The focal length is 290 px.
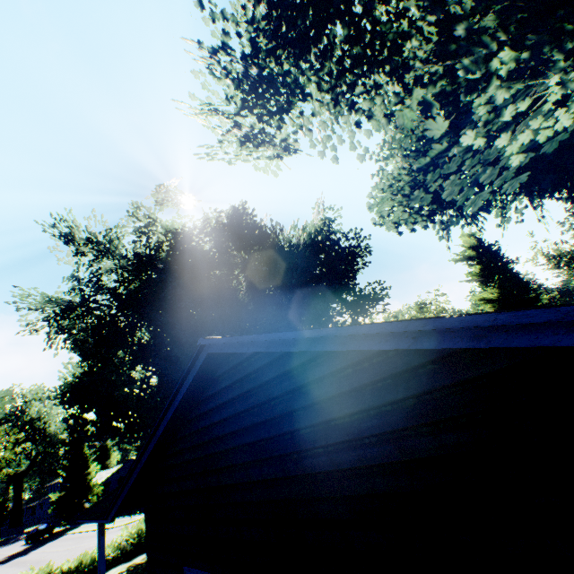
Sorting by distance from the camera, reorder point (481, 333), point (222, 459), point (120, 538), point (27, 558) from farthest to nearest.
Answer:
point (27, 558) → point (120, 538) → point (222, 459) → point (481, 333)

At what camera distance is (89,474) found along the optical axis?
1850 inches

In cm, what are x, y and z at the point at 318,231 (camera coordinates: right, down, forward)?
(251, -435, 2262)

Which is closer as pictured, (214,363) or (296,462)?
(296,462)

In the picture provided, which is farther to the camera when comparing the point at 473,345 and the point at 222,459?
the point at 222,459

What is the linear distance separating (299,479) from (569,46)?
7.65 m

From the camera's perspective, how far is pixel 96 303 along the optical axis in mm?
18328

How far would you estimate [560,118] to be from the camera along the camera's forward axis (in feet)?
19.1

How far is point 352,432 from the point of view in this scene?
295 centimetres

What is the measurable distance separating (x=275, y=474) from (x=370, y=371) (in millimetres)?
2046

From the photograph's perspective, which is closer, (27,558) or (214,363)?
(214,363)

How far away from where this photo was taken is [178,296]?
1938 centimetres

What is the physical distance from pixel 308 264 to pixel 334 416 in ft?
66.5

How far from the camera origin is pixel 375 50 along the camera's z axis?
24.5ft

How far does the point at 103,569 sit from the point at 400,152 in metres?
19.2

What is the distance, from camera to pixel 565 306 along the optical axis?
145 cm

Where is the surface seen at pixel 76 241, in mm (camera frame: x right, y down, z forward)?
(-14656, -3156, 20000)

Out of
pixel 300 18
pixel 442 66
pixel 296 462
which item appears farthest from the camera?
pixel 442 66

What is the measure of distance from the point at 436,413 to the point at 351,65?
377 inches

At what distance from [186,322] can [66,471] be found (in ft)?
145

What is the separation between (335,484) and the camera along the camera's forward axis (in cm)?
304

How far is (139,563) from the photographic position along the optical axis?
15781mm

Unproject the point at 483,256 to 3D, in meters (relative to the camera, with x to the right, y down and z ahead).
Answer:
(25.49, -4.01, 37.16)
